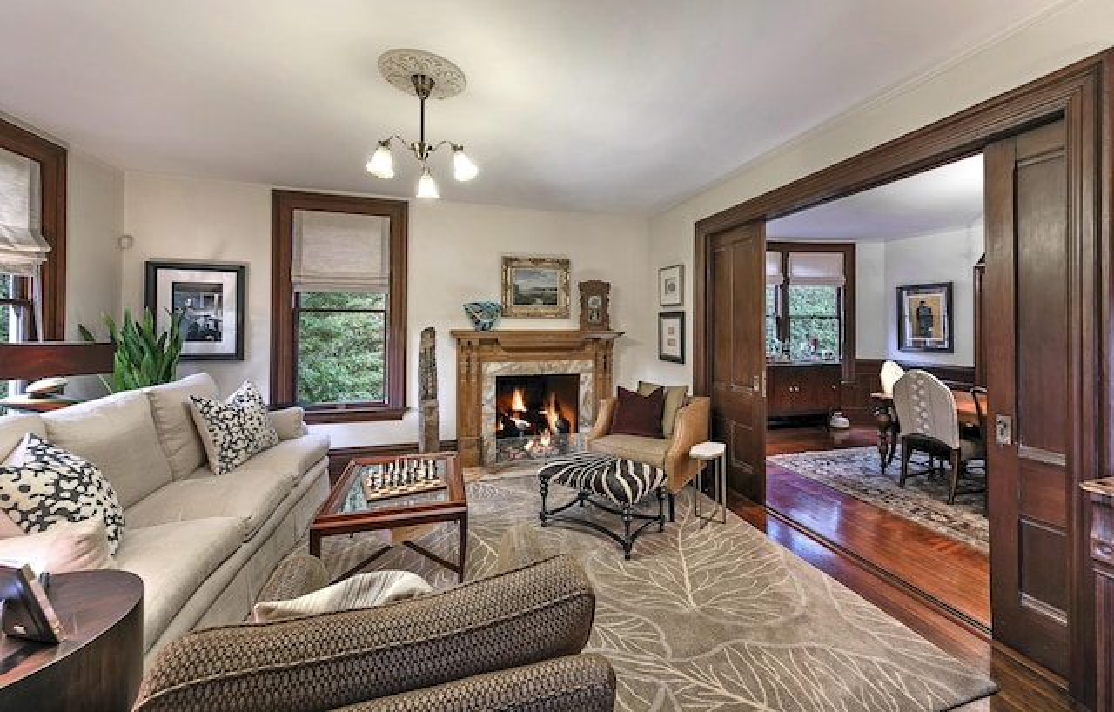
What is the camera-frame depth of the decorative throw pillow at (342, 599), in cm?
94.8
